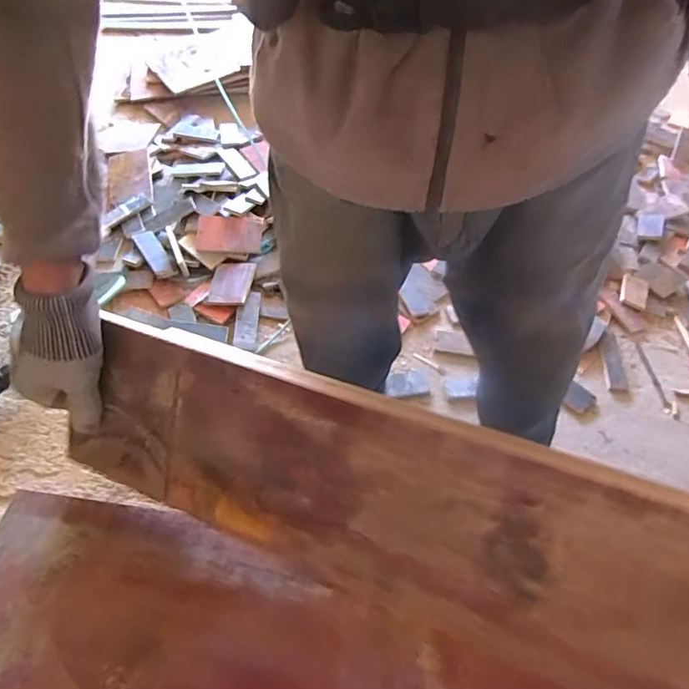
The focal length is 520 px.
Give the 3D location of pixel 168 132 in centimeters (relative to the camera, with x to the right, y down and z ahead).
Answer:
(-72.8, -87.5, 198.5)

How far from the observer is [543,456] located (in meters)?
0.347

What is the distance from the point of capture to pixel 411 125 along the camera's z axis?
14.56 inches

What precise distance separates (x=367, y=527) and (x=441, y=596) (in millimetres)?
69

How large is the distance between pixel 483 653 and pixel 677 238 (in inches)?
62.41

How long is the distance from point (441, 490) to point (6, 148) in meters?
0.382

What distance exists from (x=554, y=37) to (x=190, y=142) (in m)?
1.869

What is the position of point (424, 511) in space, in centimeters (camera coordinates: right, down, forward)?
(5.2, 11.2, 38.1)

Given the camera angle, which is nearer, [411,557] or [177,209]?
[411,557]

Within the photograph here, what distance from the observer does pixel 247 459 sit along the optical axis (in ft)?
1.363

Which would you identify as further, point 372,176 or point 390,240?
point 390,240

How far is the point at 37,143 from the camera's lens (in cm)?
33.5

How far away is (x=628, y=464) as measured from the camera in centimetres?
122.4

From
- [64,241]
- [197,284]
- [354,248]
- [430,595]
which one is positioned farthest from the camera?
[197,284]

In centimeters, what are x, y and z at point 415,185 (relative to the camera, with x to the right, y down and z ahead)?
(5.6, -13.0, 41.8)

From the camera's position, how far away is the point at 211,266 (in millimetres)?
1547

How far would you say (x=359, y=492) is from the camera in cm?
38.9

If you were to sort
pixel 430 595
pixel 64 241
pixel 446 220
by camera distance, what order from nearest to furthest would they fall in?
1. pixel 64 241
2. pixel 430 595
3. pixel 446 220

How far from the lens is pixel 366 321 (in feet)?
2.147

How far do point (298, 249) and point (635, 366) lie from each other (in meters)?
1.117

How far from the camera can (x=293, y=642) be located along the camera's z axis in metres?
0.415

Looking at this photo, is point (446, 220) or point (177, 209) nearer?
point (446, 220)

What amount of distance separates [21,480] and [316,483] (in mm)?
330
